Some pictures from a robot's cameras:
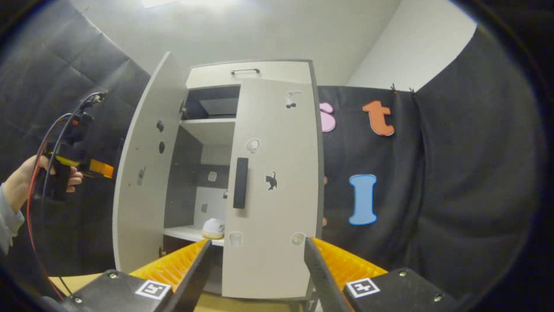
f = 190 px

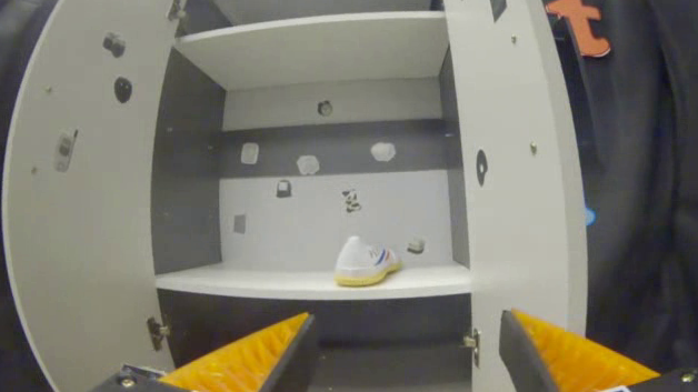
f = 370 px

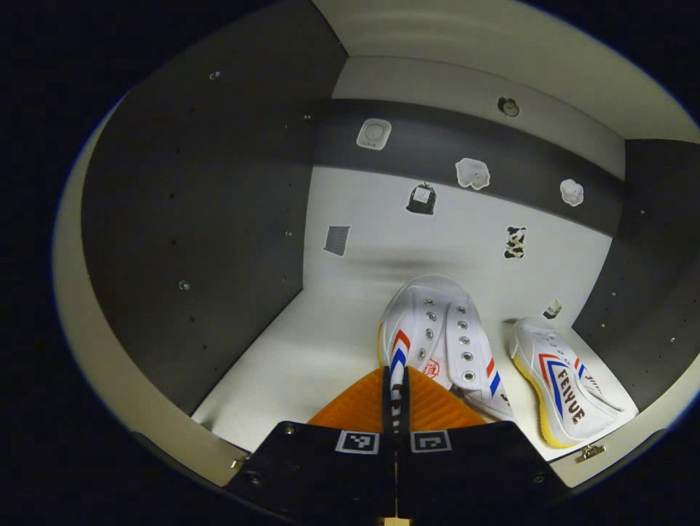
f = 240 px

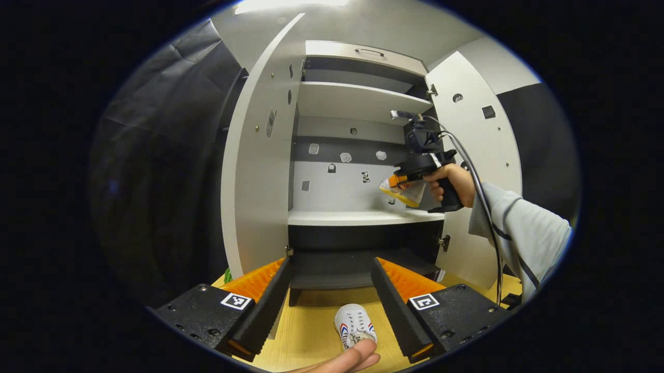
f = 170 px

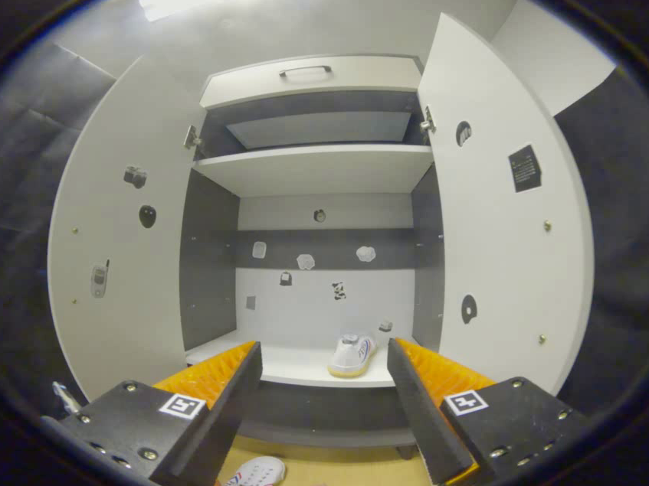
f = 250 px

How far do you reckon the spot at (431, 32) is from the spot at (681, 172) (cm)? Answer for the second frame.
93.5 cm

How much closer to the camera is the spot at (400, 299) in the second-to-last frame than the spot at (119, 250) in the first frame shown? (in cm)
19.1 cm

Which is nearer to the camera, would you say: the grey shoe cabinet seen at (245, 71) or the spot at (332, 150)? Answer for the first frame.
the grey shoe cabinet seen at (245, 71)

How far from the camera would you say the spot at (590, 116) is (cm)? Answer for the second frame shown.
81.7 cm

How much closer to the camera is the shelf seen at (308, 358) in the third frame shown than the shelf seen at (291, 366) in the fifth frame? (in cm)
18.5 cm

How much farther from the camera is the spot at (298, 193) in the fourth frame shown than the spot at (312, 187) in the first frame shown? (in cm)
17.4 cm

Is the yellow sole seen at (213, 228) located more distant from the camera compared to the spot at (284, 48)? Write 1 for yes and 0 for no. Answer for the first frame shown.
0

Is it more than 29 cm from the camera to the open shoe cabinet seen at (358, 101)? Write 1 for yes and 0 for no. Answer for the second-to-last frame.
1

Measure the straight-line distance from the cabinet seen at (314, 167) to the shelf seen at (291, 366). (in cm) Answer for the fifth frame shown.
45.3 cm

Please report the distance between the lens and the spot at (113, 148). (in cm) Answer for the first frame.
68.4 cm

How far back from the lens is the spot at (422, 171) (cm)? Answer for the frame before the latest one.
29.6 cm

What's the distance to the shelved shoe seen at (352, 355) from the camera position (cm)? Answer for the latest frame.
35.3 cm

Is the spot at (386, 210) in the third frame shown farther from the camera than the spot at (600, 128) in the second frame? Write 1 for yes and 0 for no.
0

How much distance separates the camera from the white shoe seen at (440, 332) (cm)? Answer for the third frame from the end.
16.7 cm

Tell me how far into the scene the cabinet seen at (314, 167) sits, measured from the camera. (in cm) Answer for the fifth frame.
48.9 cm

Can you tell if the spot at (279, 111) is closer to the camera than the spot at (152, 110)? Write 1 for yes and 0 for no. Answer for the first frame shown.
0

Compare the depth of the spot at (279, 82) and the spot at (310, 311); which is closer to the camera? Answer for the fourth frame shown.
the spot at (279, 82)

